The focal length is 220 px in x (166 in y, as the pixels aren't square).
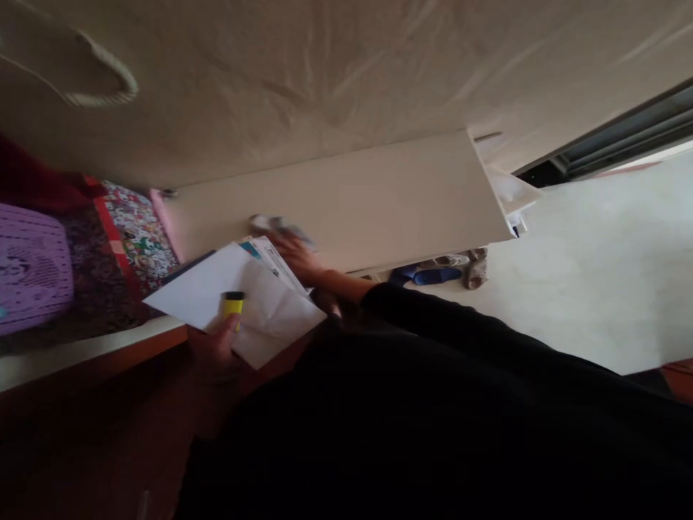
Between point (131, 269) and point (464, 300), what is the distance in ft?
5.262

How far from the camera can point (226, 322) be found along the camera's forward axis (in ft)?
0.987

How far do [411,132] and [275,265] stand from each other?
0.438 metres

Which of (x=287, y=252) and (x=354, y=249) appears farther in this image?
(x=354, y=249)

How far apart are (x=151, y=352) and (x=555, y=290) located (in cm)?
248.0

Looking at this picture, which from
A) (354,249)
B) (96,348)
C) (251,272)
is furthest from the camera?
(354,249)

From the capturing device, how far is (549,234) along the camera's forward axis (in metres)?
1.788

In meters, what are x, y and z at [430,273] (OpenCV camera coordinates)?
(0.505, 0.112, 1.441)

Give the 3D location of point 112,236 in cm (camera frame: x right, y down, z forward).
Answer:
(-34.8, -4.6, 29.5)

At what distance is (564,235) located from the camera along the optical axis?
1.803 meters

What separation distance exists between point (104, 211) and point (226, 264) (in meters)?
0.218

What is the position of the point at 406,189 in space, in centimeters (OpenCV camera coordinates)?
(18.7, -29.6, 74.4)

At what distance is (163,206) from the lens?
0.422m

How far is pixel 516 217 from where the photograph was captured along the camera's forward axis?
0.818 m

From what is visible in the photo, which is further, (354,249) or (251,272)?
(354,249)

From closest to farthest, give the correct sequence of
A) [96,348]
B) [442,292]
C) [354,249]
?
[96,348] < [354,249] < [442,292]

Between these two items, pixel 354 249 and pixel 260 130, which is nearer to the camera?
pixel 260 130

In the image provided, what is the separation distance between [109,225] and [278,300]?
0.295 metres

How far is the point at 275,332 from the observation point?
32.8 centimetres

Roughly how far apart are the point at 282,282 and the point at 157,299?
0.528ft

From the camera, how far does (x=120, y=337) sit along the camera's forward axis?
1.397 ft

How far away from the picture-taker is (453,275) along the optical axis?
1510mm

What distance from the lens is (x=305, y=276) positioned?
1.350 ft
